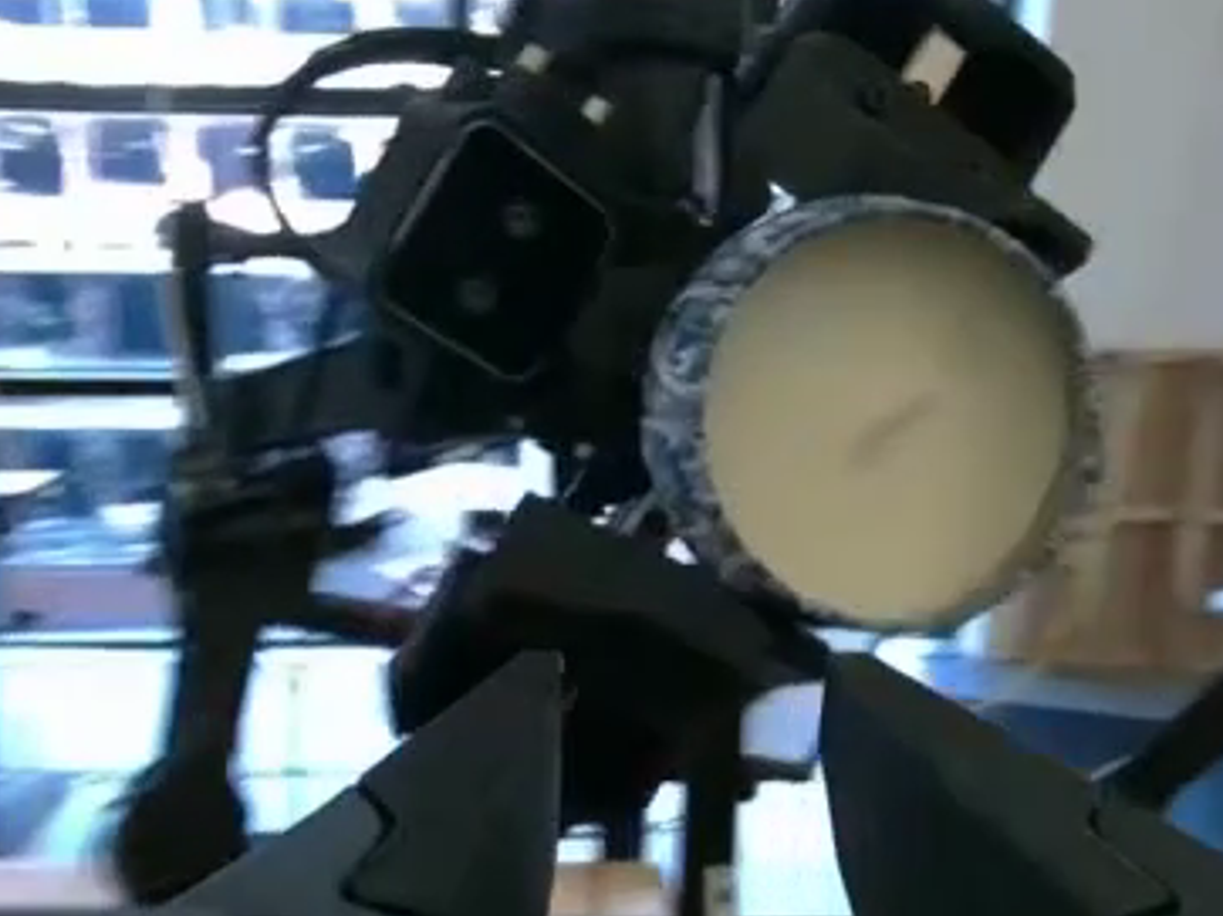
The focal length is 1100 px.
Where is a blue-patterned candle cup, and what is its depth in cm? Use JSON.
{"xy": [792, 228], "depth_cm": 15.1}
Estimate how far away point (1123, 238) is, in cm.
288.6
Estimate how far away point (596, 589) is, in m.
0.196
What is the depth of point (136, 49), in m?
3.116
